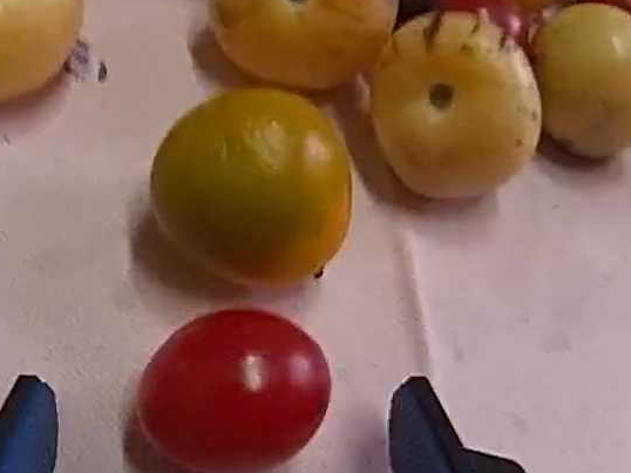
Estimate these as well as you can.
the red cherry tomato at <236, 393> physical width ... 30mm
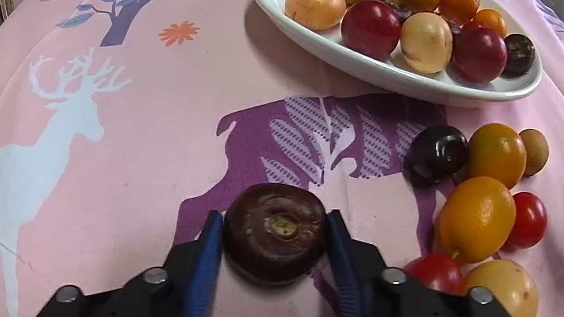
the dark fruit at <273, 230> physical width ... 38mm
